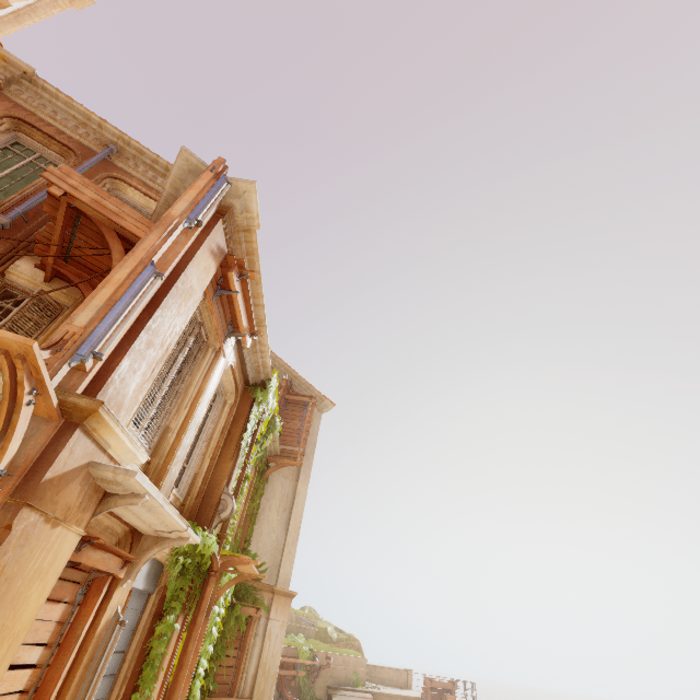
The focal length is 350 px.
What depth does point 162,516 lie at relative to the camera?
184 inches

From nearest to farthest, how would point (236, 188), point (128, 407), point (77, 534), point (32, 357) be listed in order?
point (32, 357)
point (77, 534)
point (128, 407)
point (236, 188)

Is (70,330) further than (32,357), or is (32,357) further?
(70,330)

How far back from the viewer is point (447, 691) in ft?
70.4

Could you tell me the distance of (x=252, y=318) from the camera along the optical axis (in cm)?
780

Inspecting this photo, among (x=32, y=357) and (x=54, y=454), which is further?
(x=54, y=454)

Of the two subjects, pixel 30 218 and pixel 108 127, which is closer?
pixel 30 218

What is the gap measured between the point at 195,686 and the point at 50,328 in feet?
29.9

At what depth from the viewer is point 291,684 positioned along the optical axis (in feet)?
56.9

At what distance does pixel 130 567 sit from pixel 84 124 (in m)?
10.7

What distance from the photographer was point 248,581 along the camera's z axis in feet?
38.8

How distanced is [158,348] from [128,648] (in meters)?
5.39

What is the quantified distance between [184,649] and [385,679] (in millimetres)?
26819

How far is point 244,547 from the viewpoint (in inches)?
479

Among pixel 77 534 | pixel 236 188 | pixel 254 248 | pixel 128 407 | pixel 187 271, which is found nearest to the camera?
pixel 77 534

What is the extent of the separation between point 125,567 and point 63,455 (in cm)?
274

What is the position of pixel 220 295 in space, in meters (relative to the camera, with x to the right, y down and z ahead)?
(-2.58, -1.08, 6.97)

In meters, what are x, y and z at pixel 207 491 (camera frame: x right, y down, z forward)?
(-3.29, 3.27, 8.07)

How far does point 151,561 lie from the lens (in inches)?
243

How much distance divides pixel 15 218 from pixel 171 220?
18.0ft

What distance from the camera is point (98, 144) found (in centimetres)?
934

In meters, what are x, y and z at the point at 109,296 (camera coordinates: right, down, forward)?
(-2.35, -0.52, 3.43)

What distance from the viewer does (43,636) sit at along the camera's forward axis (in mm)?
3898
